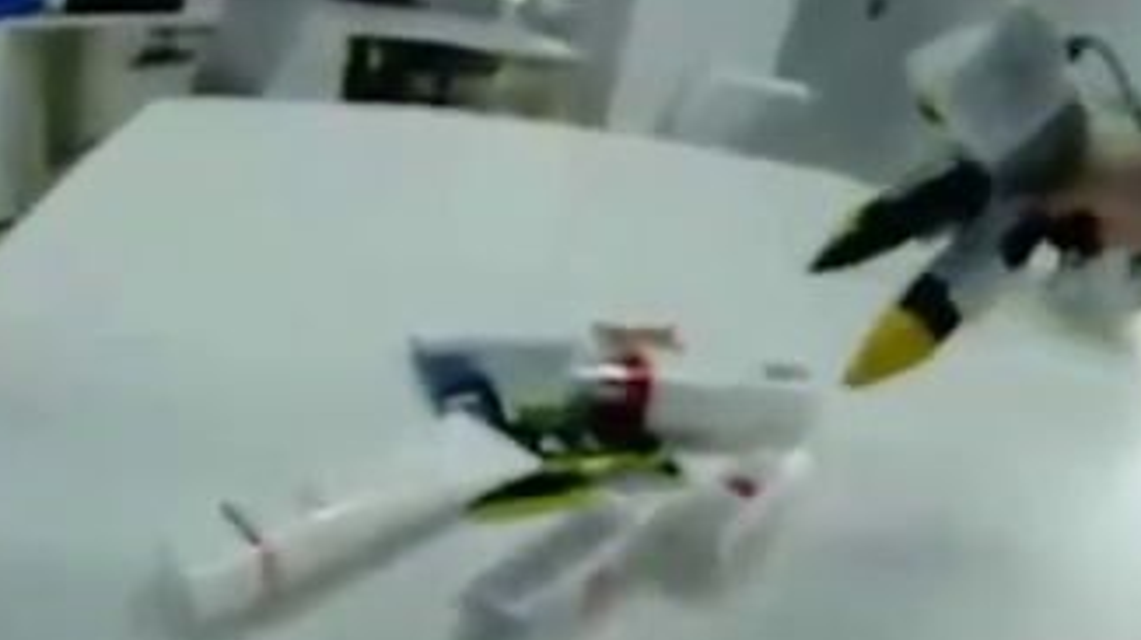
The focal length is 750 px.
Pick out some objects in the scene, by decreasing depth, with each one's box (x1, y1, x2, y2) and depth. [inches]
1. white chair: [654, 70, 812, 161]; 51.2 in
2. white tube: [578, 353, 822, 451]; 17.3 in
3. white tube: [168, 413, 542, 630]; 11.1 in

